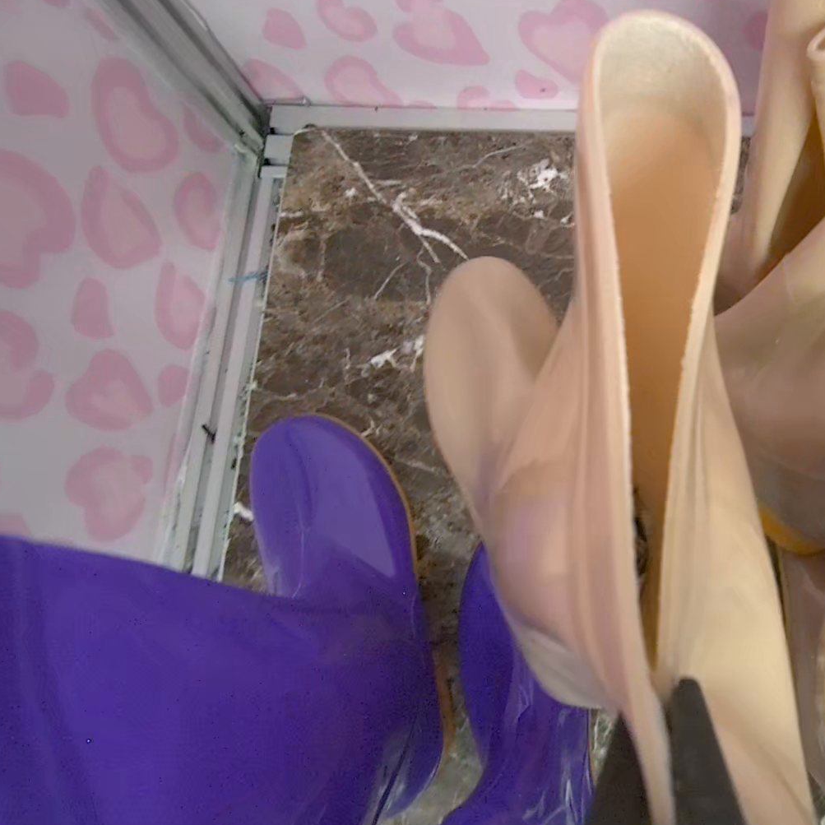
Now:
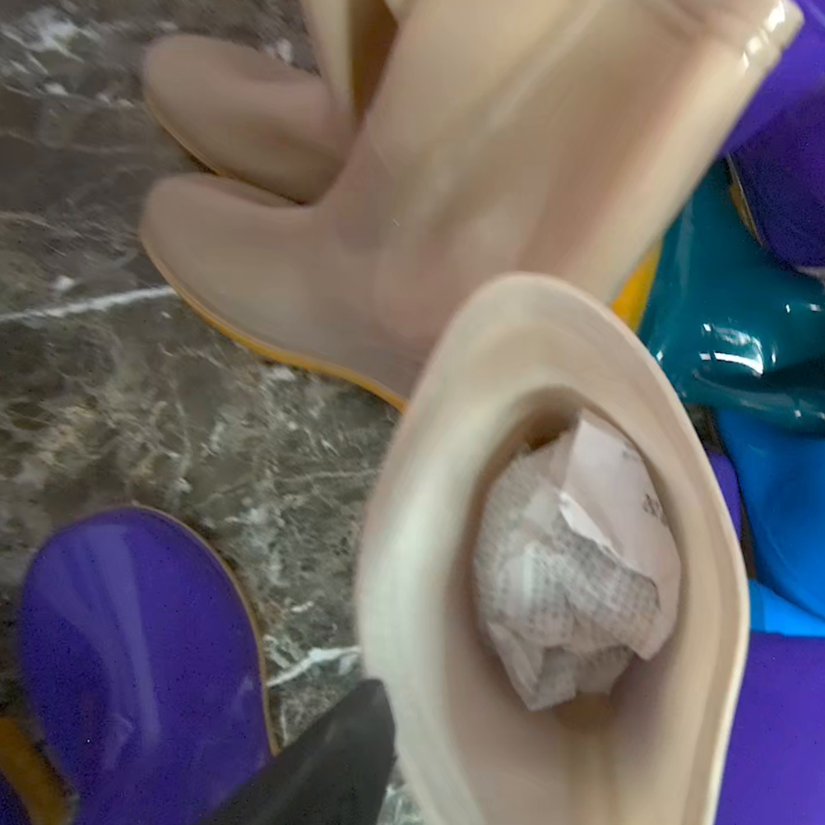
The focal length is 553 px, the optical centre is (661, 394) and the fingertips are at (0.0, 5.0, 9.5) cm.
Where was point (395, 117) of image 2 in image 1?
[808, 265]
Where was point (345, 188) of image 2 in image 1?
[737, 313]
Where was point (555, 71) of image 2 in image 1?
out of view
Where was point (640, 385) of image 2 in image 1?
out of view
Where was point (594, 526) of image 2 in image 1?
out of view
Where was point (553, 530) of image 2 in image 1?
out of view
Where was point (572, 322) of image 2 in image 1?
out of view
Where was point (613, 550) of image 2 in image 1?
out of view
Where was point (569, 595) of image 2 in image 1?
out of view
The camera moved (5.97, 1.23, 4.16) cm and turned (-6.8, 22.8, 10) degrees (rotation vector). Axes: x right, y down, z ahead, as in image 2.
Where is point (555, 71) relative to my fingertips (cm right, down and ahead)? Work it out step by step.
In image 1: out of view, so can't triangulate
Estimated depth: about 21.7 cm
Right of the camera: about -4.1 cm
Down from the camera: about -11.9 cm
From the fingertips = (right, down, depth) - fingertips = (-4.1, -11.9, 21.7) - (0.0, 5.0, 9.5) = (-4.1, -16.9, 12.2) cm
Between the fingers? no
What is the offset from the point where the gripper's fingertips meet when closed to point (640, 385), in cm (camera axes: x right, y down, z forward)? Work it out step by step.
In image 1: out of view, so can't triangulate
Estimated depth: about 15.8 cm
Right of the camera = (x - centre x) * depth / focal length = (640 - 661) * 15.8 / 553 = -0.6 cm
Down from the camera = (y - centre y) * depth / focal length = (385 - 394) * 15.8 / 553 = -0.3 cm
From the fingertips = (right, down, depth) - fingertips = (-0.6, -0.3, 15.8) - (0.0, 5.0, 9.5) = (-0.6, -5.3, 6.3) cm
Between the fingers? no
